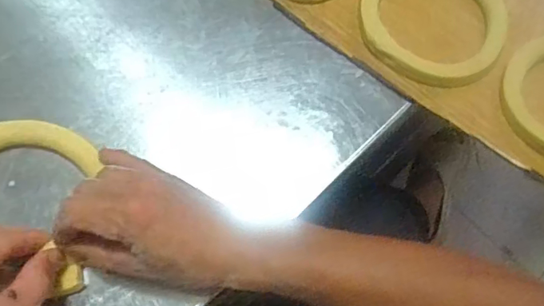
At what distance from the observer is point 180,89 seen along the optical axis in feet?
1.656

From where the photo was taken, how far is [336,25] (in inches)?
20.80

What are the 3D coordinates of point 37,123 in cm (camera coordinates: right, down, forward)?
(-19.6, -2.5, 46.8)

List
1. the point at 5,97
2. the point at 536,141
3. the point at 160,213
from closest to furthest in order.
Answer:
the point at 160,213
the point at 536,141
the point at 5,97

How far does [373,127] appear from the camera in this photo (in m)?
0.485

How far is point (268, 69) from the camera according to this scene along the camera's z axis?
51.2 centimetres

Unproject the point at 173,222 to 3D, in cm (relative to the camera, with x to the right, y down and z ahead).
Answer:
(-6.7, 4.8, 37.2)

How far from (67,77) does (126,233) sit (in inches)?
8.40

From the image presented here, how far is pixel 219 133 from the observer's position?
486mm

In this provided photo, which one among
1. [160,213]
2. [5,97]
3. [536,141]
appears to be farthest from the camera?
[5,97]

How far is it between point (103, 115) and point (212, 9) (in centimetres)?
15.3

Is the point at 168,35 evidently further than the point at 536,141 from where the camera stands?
Yes

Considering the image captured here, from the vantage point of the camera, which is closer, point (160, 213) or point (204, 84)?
point (160, 213)

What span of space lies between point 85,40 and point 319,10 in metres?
0.229

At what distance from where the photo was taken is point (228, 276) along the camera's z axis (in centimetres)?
38.2

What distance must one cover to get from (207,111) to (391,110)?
0.173m

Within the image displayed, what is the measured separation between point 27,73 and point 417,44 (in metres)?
0.378

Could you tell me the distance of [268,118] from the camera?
1.607 feet

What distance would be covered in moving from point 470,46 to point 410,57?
63mm

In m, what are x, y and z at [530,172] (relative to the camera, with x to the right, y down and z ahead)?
(0.239, 0.018, 0.458)

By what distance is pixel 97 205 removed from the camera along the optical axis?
0.373m

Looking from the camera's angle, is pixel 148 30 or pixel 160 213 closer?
pixel 160 213

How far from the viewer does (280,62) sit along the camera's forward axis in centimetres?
51.4
